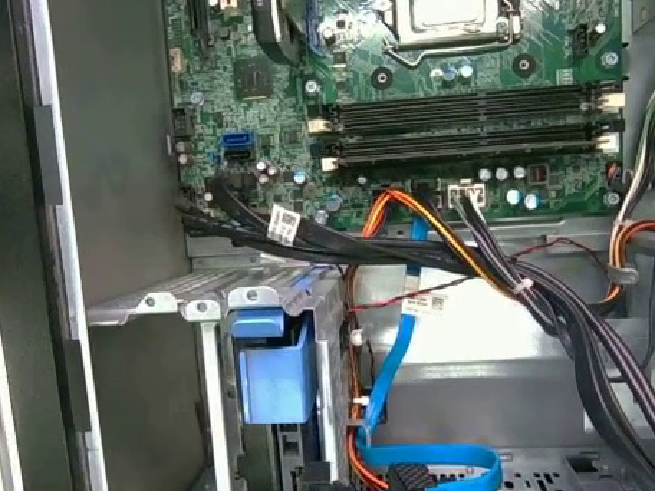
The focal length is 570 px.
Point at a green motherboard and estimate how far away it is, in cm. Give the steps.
Pixel: (355, 58)
Edges: (171, 73), (622, 73)
Apparent span = 622 − 171 = 451 px
Physical span ≈ 24.6 cm
Depth = focal length × physical span / apparent span = 570 × 24.6 / 451 = 31.1 cm
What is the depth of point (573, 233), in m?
0.317
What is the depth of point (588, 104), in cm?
29.2
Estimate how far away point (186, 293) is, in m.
0.210
